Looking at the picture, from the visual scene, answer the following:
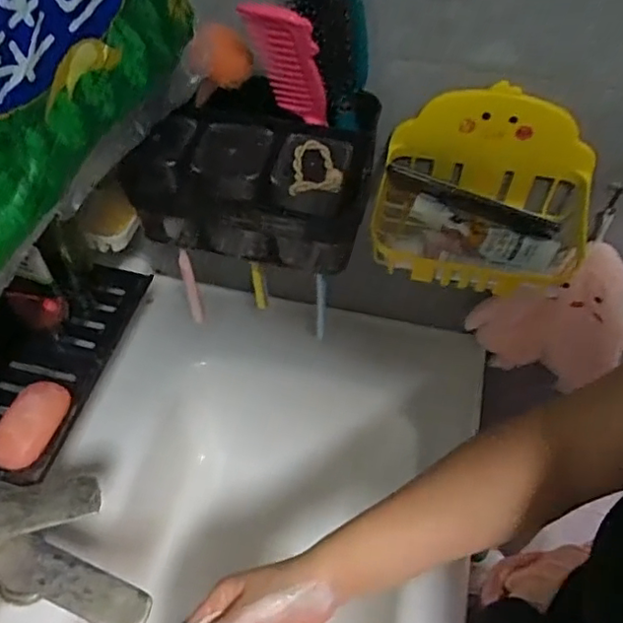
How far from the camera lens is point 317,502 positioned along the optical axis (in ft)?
2.48

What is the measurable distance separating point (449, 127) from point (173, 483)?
20.62 inches

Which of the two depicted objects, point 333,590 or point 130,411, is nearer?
point 333,590

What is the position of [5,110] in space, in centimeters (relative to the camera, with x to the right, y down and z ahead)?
(-16.1, -10.6, 31.1)

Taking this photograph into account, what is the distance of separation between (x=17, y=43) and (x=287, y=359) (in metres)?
0.53

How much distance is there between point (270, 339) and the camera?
0.79 meters

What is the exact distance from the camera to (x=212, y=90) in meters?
0.51

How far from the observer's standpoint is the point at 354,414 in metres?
0.76

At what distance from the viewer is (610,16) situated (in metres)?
0.47

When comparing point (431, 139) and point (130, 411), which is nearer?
point (431, 139)

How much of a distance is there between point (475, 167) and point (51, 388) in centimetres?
44.9

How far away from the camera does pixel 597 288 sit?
64.2cm

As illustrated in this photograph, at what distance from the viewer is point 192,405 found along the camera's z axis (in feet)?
2.52

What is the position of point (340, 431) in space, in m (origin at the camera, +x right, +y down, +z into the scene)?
(0.038, 0.156, 0.766)

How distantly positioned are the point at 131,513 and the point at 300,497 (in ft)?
0.68

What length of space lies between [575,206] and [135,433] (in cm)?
56.3

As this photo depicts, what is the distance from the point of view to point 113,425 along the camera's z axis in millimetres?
721

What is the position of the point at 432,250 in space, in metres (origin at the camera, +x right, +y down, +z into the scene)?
(0.116, -0.058, 0.569)

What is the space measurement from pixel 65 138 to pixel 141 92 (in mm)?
69

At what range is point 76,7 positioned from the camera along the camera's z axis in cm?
33.9

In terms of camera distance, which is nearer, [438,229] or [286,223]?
[286,223]

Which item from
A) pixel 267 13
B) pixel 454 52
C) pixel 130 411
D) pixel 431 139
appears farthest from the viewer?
pixel 130 411

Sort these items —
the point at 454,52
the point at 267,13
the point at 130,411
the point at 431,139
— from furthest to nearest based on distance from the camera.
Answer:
the point at 130,411 → the point at 431,139 → the point at 454,52 → the point at 267,13
